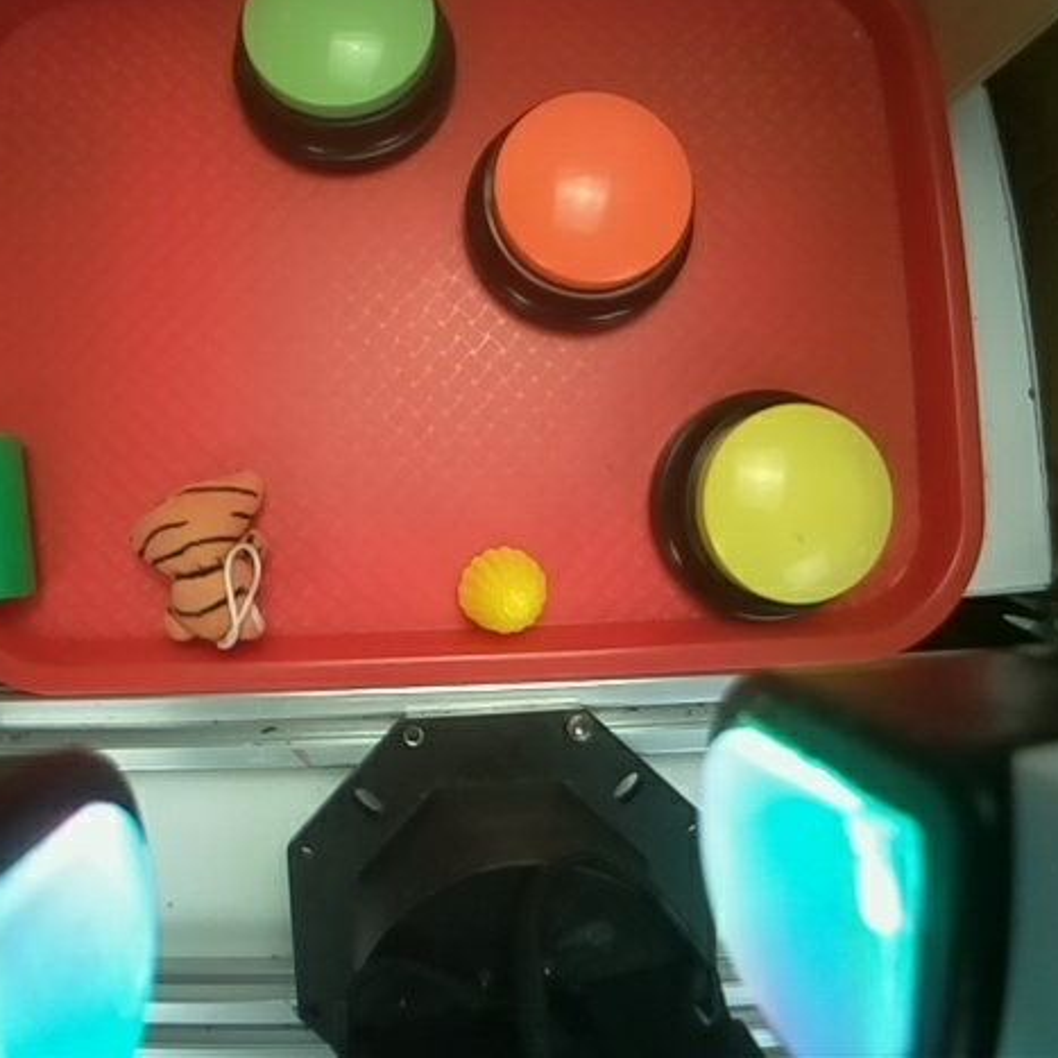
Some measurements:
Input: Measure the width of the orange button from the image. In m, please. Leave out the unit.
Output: 0.073
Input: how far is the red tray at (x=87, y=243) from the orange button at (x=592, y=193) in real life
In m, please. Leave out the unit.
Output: 0.200
